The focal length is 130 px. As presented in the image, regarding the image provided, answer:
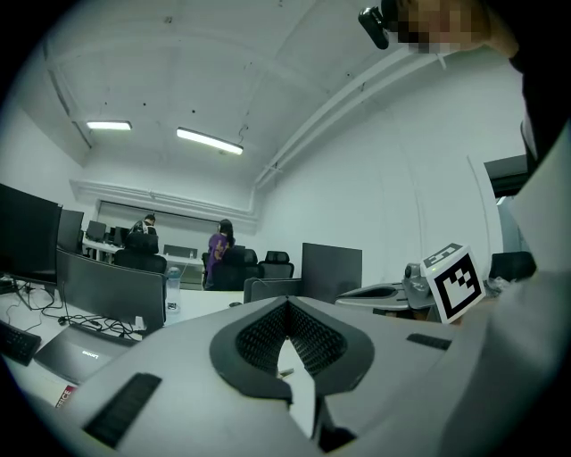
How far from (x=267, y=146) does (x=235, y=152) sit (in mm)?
881

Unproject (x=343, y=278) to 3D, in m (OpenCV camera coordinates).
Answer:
(0.378, 0.302, 0.794)

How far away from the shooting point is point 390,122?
0.987 meters

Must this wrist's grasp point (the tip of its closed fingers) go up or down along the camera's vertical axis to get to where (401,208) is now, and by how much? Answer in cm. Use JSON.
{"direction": "up", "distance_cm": 24.3}

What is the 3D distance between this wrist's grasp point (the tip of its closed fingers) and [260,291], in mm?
580

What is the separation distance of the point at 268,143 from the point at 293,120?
0.780 metres

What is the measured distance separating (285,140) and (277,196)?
4.073 ft

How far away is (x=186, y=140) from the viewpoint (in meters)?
2.294

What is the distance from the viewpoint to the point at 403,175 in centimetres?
91.2

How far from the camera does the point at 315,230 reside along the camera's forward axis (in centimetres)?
182.8

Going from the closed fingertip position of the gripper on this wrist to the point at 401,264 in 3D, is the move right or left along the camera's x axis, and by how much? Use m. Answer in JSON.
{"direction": "right", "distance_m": 0.932}

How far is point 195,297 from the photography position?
842mm

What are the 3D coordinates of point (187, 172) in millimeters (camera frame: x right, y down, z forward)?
(-2426, -1471, 2844)

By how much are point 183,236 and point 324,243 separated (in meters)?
3.367

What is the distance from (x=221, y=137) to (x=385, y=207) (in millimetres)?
3172

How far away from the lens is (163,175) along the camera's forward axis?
2.547 m

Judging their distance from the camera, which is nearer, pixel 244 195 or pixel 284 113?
pixel 284 113

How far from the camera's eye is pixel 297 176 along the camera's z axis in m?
2.460

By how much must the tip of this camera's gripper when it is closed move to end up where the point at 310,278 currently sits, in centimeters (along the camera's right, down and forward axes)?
(12.4, 18.5, 54.0)

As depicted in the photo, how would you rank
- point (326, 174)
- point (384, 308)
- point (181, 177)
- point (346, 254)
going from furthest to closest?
point (181, 177)
point (326, 174)
point (346, 254)
point (384, 308)

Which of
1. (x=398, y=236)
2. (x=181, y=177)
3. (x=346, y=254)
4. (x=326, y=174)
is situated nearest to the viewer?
(x=346, y=254)

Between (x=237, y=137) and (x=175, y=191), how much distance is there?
1990 millimetres

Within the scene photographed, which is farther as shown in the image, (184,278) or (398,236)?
(184,278)

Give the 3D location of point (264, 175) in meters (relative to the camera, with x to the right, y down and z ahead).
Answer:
(-0.450, -1.300, 3.015)

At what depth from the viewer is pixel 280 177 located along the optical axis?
122.60 inches

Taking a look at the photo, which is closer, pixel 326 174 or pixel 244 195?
pixel 326 174

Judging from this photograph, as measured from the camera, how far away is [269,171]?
283.3 centimetres
